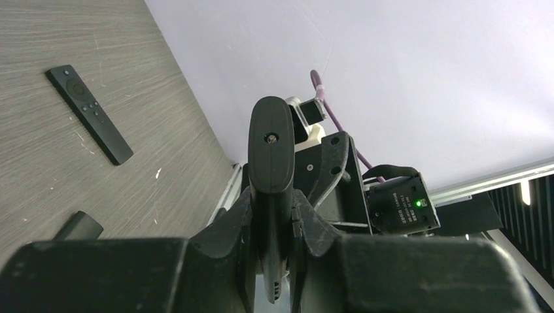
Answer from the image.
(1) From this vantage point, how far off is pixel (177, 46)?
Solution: The depth at pixel (177, 46) is 70.2cm.
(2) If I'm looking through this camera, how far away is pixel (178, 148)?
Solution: The camera is separated from pixel (178, 148) by 58.6cm.
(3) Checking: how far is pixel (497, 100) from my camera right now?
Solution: The distance from the camera to pixel (497, 100) comes out to 70.5cm.
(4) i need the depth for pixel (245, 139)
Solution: The distance between the lens and pixel (245, 139) is 80.3cm.
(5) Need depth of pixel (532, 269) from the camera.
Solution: Pixel (532, 269) is at a depth of 317.6cm.
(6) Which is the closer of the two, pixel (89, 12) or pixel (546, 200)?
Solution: Comparing how far pixel (89, 12) and pixel (546, 200) are from the camera, the nearer is pixel (89, 12).
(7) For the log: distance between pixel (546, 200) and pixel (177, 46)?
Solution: The 3D distance between pixel (546, 200) and pixel (177, 46) comes to 384.0cm.
